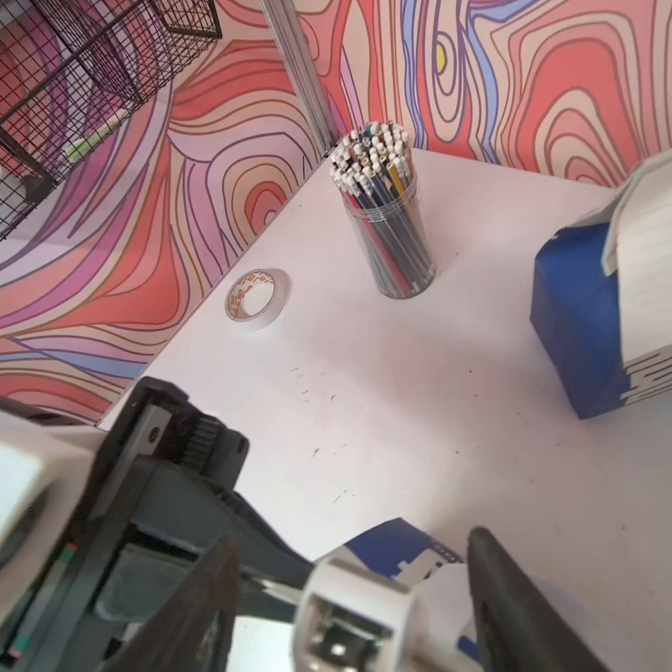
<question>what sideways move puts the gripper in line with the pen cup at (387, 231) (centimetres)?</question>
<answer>3 right</answer>
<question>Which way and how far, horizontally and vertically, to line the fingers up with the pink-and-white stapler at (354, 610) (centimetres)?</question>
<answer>0 left and 2 down</answer>
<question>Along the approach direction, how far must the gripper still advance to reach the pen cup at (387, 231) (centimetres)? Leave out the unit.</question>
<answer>35</answer>
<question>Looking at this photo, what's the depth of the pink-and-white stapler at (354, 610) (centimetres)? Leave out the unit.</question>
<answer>10</answer>
